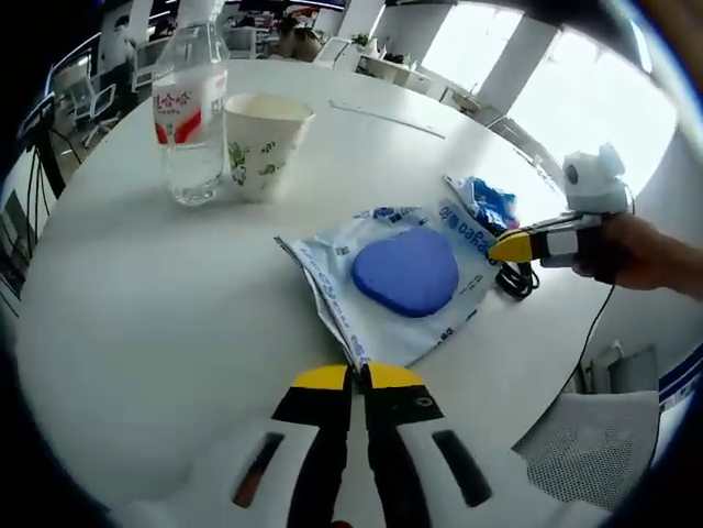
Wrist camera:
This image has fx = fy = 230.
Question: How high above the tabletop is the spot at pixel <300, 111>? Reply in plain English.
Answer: The spot at pixel <300, 111> is 2.9 inches above the tabletop.

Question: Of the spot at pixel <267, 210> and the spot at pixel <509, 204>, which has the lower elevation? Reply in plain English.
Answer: Of the spot at pixel <267, 210> and the spot at pixel <509, 204>, the spot at pixel <267, 210> is lower.

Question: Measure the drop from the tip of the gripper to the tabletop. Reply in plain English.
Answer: The tool tip's height over the tabletop is 0.7 inches.

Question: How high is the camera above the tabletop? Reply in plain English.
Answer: The lens's height over the tabletop is 5.6 inches.

